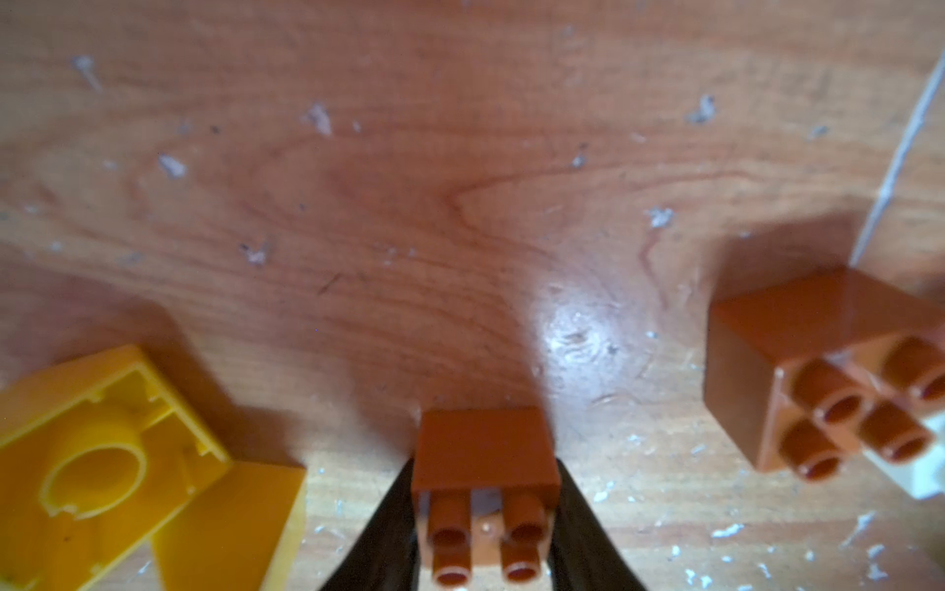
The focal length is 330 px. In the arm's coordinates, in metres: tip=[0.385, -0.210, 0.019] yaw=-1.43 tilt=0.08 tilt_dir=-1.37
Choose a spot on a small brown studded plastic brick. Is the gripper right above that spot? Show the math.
Small brown studded plastic brick: at (483, 444)
Going straight down, the gripper lands at: (477, 473)
Offset right in the image ~ 0.001 m
Offset up in the image ~ 0.021 m
Image right, in the arm's axes = (cos(yaw), sin(yaw)) = (cos(-1.43), sin(-1.43)) = (0.140, -0.990)
Image up, in the arm's axes = (-sin(yaw), cos(yaw)) = (0.990, 0.140)
Move = offset right * image right + offset up * image up = 0.001 * (0.140, -0.990) + 0.021 * (0.990, 0.140) = (0.021, 0.002) m
Target = tip + move = (0.385, -0.210) + (0.021, 0.002) = (0.406, -0.208) m
Length of the move = sqrt(0.021**2 + 0.002**2) = 0.021 m
Lined up (within 0.02 m)? 0.021 >= 0.02, so no
